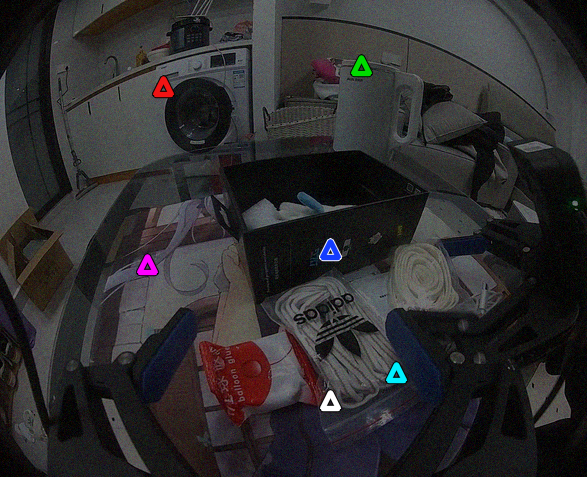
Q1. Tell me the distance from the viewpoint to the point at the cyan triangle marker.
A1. 0.110 meters.

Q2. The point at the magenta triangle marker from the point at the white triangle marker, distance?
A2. 0.219 meters.

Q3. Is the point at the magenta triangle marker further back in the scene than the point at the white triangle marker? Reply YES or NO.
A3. YES.

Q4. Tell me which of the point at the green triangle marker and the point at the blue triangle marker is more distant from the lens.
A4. The point at the green triangle marker.

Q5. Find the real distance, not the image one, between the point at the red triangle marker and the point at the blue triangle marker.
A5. 1.508 meters.

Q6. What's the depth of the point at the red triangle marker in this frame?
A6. 0.965 meters.

